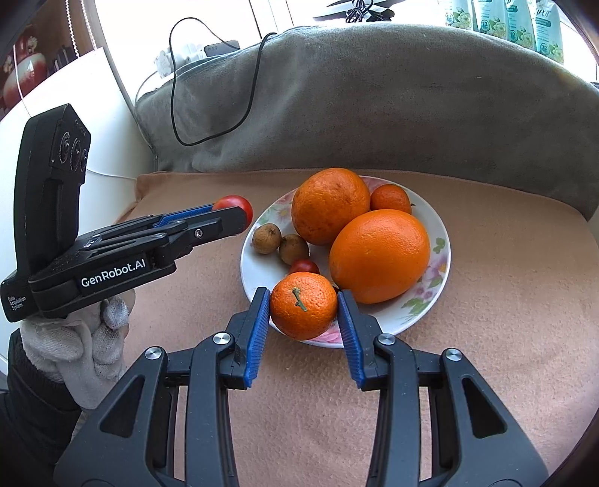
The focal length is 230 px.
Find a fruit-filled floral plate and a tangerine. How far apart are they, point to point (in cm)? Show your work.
Fruit-filled floral plate: pixel (396, 315), depth ≈ 14.1 cm
Tangerine: pixel (302, 300), depth ≈ 10.9 cm
Difference across the image ≈ 6.7 cm
Depth difference = 14.1 - 10.9 = 3.2 cm
Distance = √(difference across the image² + depth difference²) = √(6.7² + 3.2²) = 7.4 cm
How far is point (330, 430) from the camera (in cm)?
11.3
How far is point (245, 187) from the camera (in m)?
0.329
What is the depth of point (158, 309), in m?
0.219
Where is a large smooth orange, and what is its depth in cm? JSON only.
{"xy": [377, 257], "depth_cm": 13.6}
